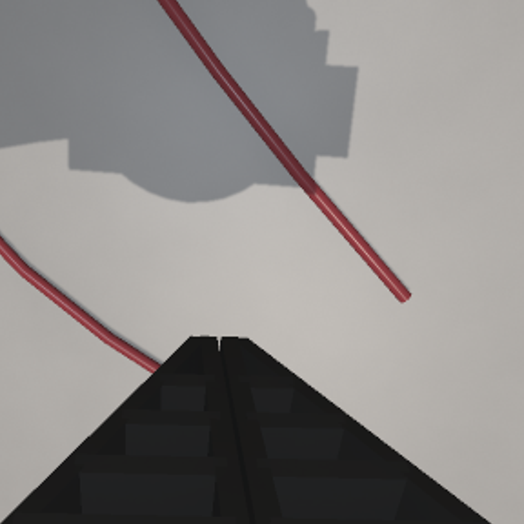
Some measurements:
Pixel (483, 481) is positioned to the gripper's right.
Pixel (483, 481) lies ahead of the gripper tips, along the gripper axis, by 7 cm.
